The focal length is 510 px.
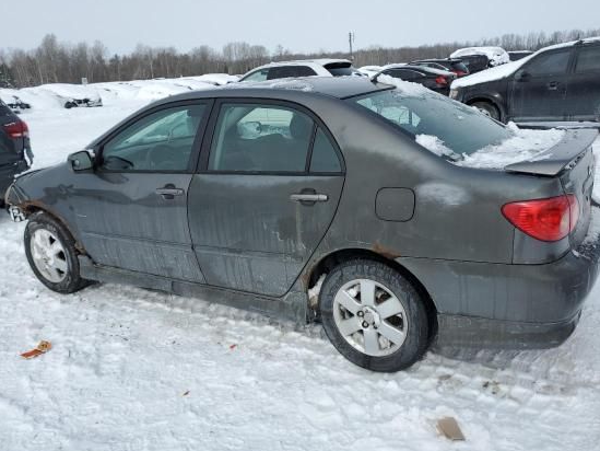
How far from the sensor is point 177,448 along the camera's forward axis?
8.28 feet

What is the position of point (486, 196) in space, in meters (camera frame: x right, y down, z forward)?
(0.91, -0.14, 2.46)

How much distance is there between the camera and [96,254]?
13.3ft

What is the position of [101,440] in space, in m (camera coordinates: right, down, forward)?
(-1.00, 1.08, 2.61)

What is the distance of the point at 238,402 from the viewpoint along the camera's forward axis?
284 cm

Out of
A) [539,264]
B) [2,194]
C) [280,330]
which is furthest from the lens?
[2,194]

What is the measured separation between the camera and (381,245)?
2740 mm

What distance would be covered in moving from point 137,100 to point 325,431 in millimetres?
34981

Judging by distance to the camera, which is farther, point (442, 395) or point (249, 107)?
point (249, 107)

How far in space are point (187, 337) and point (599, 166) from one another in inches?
246

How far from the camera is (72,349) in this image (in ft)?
11.4

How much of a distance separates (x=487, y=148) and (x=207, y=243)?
1.85 meters

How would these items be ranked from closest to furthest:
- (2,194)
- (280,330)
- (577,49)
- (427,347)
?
1. (427,347)
2. (280,330)
3. (2,194)
4. (577,49)

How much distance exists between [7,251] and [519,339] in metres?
5.12

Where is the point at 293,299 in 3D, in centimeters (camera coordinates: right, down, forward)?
(-4, 45, 317)

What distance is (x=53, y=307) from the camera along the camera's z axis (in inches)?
163

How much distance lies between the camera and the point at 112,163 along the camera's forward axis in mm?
3841

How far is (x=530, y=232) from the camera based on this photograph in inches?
94.5

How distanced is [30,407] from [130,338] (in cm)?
79

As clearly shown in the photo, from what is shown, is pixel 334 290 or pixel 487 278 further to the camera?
pixel 334 290

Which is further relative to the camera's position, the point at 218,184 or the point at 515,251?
the point at 218,184

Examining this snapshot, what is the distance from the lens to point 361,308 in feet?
9.59

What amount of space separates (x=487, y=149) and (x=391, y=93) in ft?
2.48
